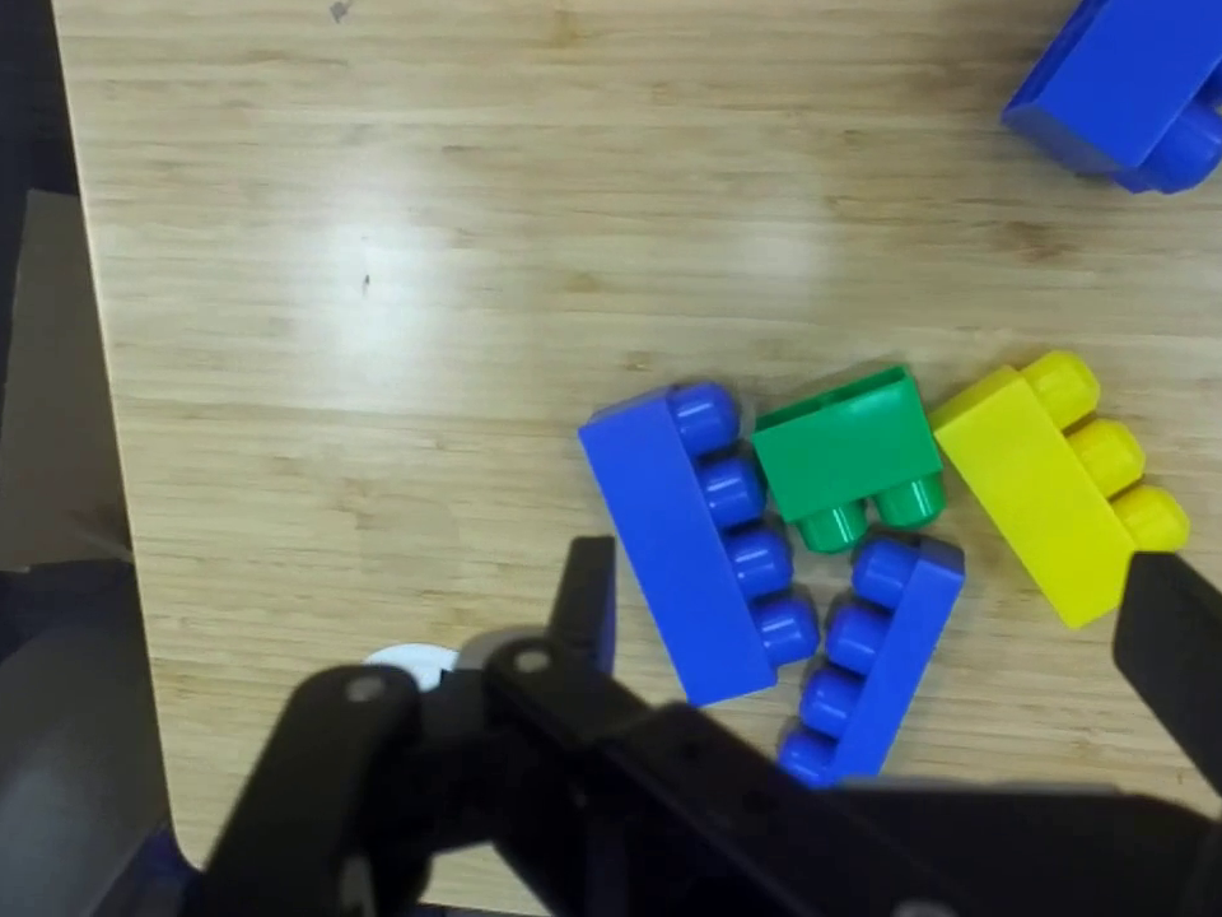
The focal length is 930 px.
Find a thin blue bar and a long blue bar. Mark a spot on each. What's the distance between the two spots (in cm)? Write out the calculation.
Thin blue bar: pixel (898, 664), depth ≈ 36.0 cm
Long blue bar: pixel (681, 548), depth ≈ 35.7 cm
Difference in the image plane ≈ 9.5 cm
Depth difference = 36.0 - 35.7 = 0.3 cm
Total distance = √(difference in the image plane² + depth difference²) = √(9.5² + 0.3²) = 9.5 cm
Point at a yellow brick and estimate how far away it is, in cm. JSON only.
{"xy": [1044, 496], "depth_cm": 34.0}
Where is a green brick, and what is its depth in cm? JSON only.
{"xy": [852, 447], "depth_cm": 34.4}
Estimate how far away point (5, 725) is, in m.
0.85
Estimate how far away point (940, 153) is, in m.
0.35
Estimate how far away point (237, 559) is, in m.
0.43
